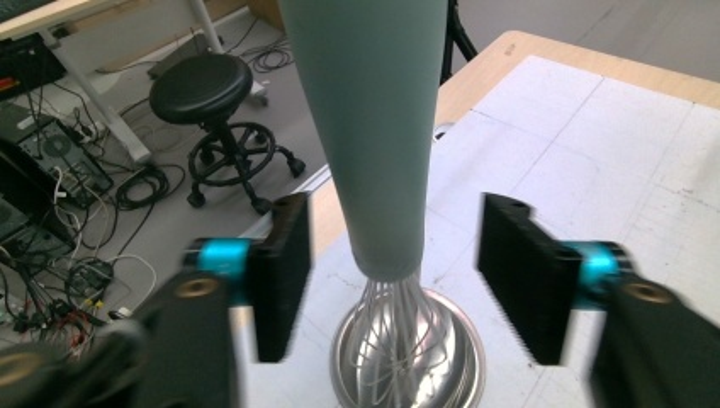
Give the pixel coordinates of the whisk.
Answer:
(374,128)

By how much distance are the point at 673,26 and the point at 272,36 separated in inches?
82.92

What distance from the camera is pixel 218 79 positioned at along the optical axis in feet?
3.62

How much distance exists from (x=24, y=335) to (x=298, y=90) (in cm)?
136.9

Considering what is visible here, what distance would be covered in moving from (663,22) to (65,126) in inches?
106.24

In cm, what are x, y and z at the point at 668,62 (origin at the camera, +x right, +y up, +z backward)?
(138.5, 63.9, -164.6)

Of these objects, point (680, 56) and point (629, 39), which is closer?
point (680, 56)

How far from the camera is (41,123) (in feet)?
4.00

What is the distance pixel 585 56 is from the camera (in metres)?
0.66

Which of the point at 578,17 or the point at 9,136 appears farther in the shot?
the point at 578,17

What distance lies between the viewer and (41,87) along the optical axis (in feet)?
5.73

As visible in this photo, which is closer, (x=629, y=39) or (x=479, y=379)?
(x=479, y=379)

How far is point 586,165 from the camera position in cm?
48.8

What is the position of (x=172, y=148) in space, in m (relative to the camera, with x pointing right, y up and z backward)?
(-0.836, 0.246, -1.631)

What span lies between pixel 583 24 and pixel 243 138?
1.83 m

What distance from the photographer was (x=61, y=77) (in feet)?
5.91

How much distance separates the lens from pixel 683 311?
2.51 inches

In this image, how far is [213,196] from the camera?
1424 millimetres
